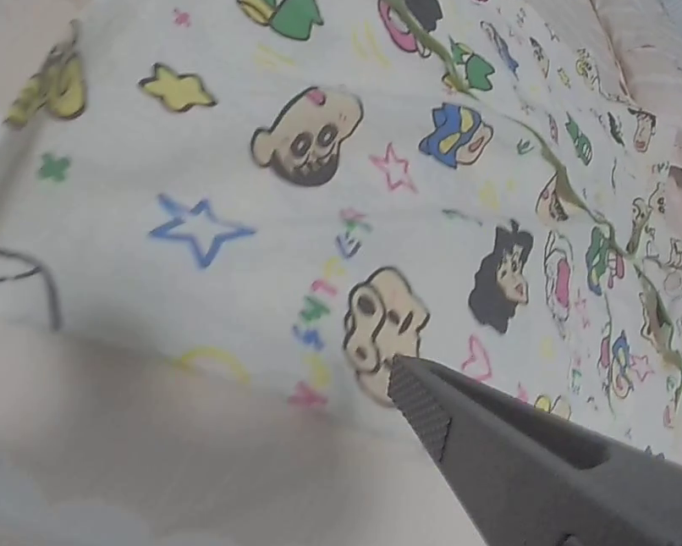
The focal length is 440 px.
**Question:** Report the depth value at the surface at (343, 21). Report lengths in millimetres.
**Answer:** 179

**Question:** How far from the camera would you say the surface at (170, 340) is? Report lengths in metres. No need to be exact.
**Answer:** 0.11

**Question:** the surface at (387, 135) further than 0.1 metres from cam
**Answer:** yes

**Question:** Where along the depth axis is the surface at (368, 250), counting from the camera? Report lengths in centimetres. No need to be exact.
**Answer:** 16

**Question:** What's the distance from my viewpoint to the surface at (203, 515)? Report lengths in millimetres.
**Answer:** 111

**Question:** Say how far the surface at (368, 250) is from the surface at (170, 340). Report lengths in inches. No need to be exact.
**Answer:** 3

